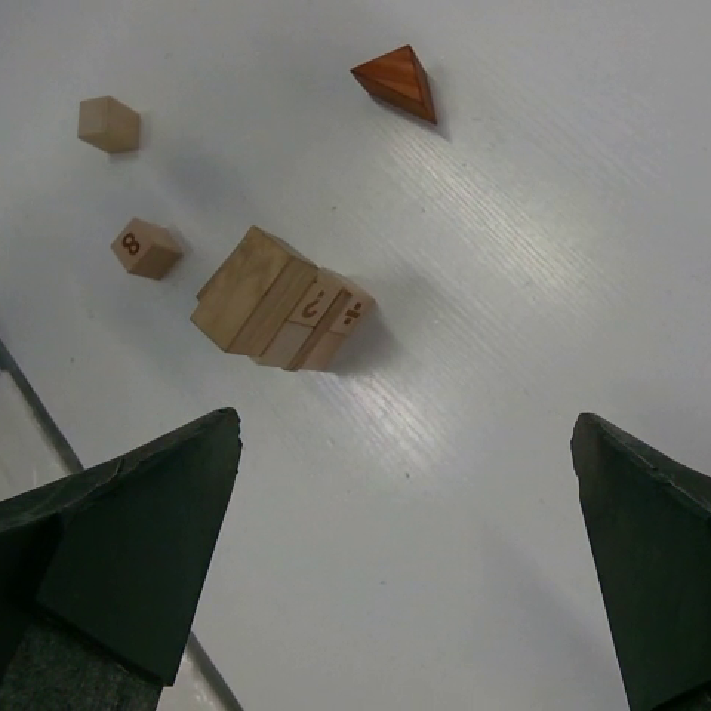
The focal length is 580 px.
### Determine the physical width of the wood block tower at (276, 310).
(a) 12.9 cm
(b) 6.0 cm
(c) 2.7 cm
b

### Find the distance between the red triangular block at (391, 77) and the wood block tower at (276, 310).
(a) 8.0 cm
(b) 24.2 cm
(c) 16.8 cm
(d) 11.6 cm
c

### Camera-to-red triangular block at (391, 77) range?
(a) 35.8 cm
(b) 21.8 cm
a

